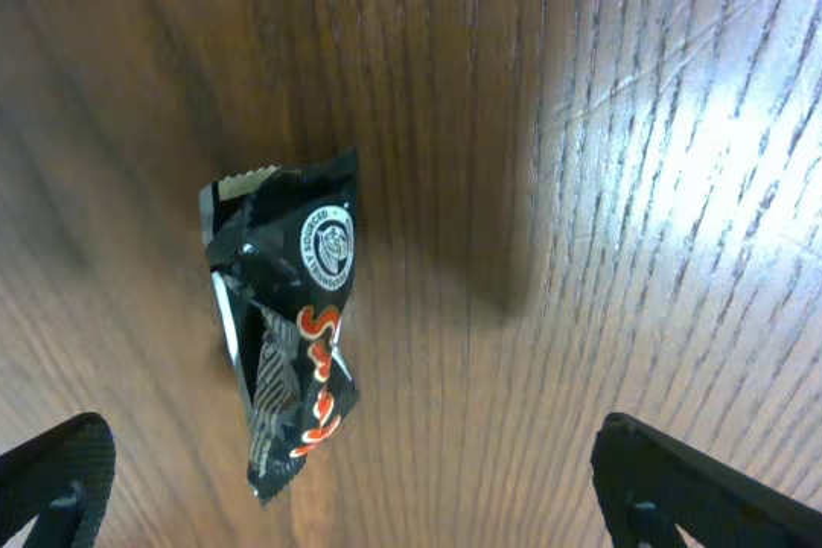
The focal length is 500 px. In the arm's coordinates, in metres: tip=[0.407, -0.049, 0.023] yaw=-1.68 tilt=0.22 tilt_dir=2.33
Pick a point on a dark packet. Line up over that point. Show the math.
Dark packet: at (276, 210)
Where the gripper would land: (372, 333)
Gap right in the picture ~ -0.016 m
Gap up in the picture ~ 0.043 m
Picture right, in the arm's axes = (cos(yaw), sin(yaw)) = (cos(-1.68), sin(-1.68)) = (-0.109, -0.994)
Picture up, in the arm's axes = (-sin(yaw), cos(yaw)) = (0.994, -0.109)
Move = gap right * picture right + gap up * picture up = -0.016 * (-0.109, -0.994) + 0.043 * (0.994, -0.109) = (0.044, 0.011) m
Goal = tip + move = (0.407, -0.049) + (0.044, 0.011) = (0.451, -0.038) m
Distance to move = sqrt(0.044**2 + 0.011**2) = 0.045 m
Lined up before moving (within 0.02 m)? 0.045 >= 0.02, so no
